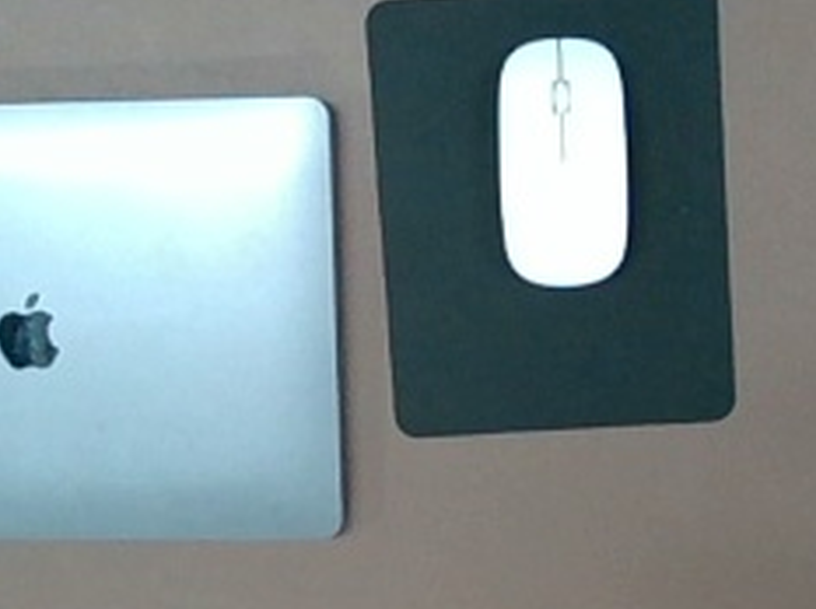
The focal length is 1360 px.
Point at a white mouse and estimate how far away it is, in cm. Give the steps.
Position in the image: (565, 211)
Edges: (563, 40), (563, 288)
Size in pixels = 288 − 40 = 248 px
Actual size ≈ 11.4 cm
Distance = focal length × actual size ÷ size in pixels = 1360 × 11.4 ÷ 248 = 62.5 cm
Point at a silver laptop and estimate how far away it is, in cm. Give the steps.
Position in the image: (22, 323)
Edges: (19, 107), (29, 538)
Size in pixels = √((29 − 19)² + (538 − 107)²) = 431 px
Actual size ≈ 21.0 cm
Distance = focal length × actual size ÷ size in pixels = 1360 × 21.0 ÷ 431 = 66.3 cm
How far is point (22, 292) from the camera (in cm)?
65.3
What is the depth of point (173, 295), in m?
0.65
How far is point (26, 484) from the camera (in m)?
0.67
